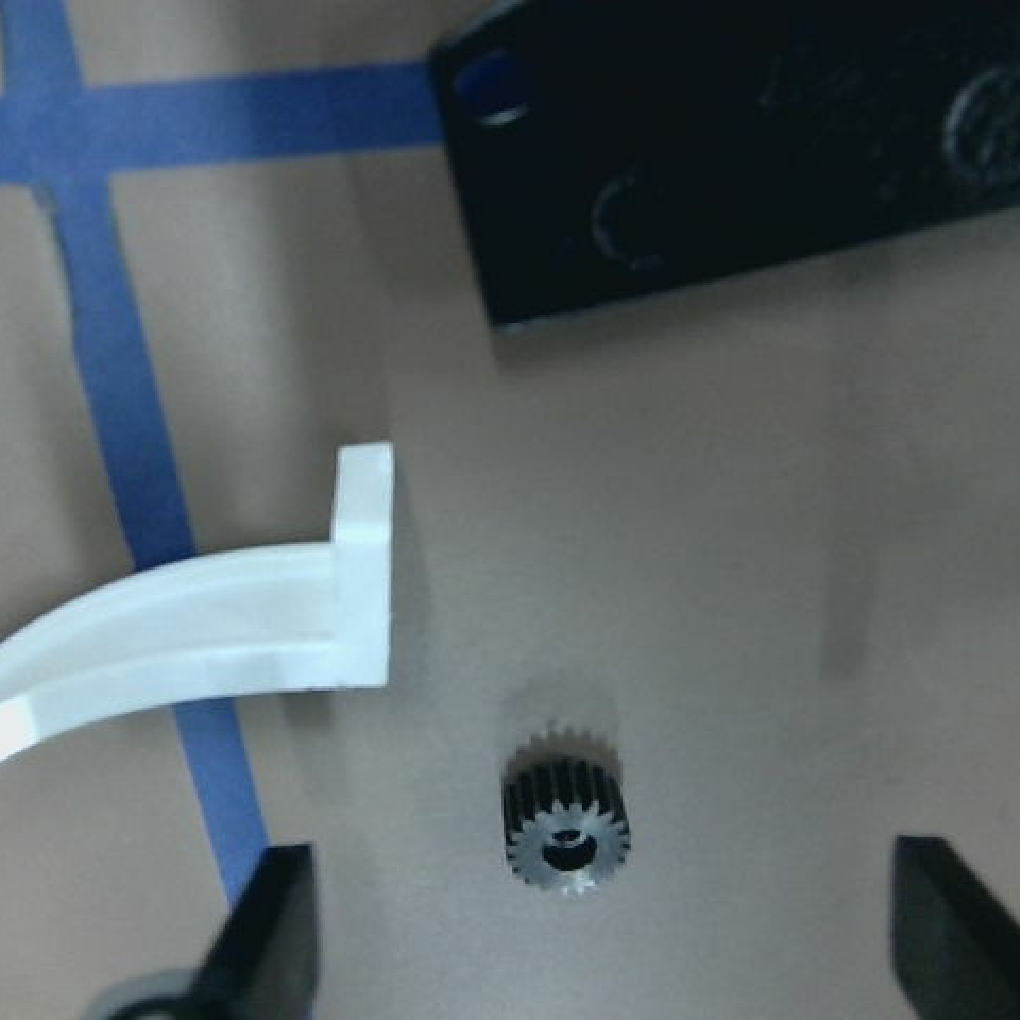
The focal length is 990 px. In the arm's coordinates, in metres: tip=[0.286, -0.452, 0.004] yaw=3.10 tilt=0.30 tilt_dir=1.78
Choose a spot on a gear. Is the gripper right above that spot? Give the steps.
Gear: pixel (562, 806)
Where the gripper would land: (594, 845)
Offset right in the picture ≈ -0.005 m
Offset up in the picture ≈ 0.009 m
Picture right, in the arm's axes = (cos(yaw), sin(yaw)) = (cos(3.10), sin(3.10)) = (-0.999, 0.042)
Picture up, in the arm's axes = (-sin(yaw), cos(yaw)) = (-0.042, -0.999)
Move = offset right × picture right + offset up × picture up = -0.005 × (-0.999, 0.042) + 0.009 × (-0.042, -0.999) = (0.005, -0.009) m
Goal = tip + move = (0.286, -0.452) + (0.005, -0.009) = (0.291, -0.461) m
Length of the move = √(0.005² + (-0.009)²) = 0.010 m
Lined up (within 0.02 m)? 0.010 < 0.02, so yes
